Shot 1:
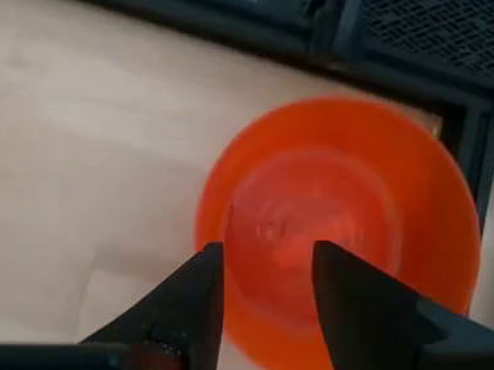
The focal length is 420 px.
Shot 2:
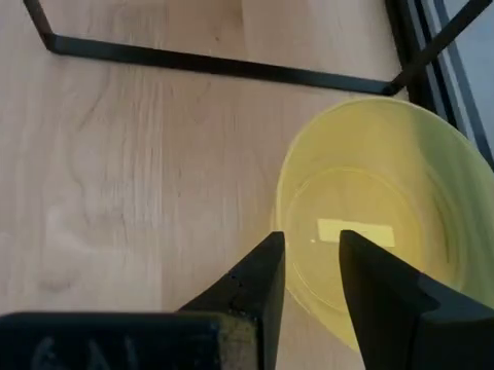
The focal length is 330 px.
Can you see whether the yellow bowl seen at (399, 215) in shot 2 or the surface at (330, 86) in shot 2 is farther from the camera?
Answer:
surface at (330, 86) in shot 2
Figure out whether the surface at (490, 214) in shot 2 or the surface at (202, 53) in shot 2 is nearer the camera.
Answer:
surface at (490, 214) in shot 2
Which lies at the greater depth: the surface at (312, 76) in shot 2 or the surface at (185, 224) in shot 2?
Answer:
surface at (312, 76) in shot 2
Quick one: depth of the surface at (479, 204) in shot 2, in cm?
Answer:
15.0
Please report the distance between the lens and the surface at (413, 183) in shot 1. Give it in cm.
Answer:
20.4
